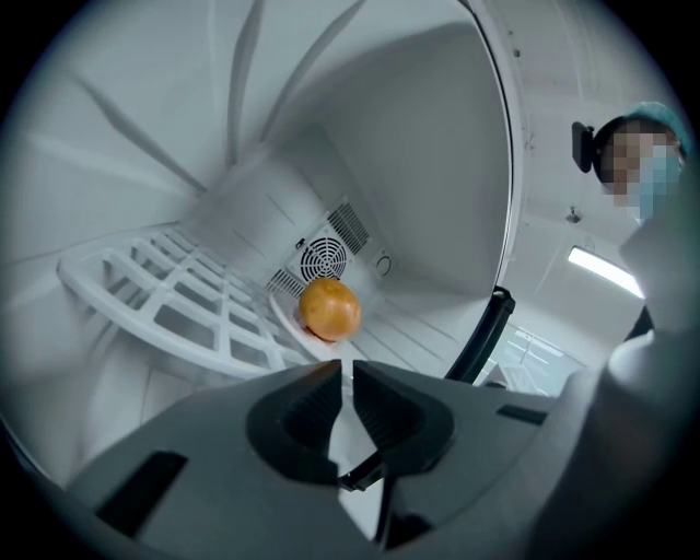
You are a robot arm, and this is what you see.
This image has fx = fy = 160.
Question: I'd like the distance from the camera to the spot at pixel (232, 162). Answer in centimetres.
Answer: The spot at pixel (232, 162) sits about 11.8cm away.

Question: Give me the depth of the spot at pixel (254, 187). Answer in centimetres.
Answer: Roughly 16.7cm from the viewpoint.

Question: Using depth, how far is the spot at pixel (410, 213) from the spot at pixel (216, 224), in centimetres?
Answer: ~26.3cm

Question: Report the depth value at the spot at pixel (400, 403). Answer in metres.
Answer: The spot at pixel (400, 403) sits about 0.062m away.

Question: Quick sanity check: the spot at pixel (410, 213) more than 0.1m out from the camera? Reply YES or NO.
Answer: YES

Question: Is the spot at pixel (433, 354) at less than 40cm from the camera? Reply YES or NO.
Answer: YES

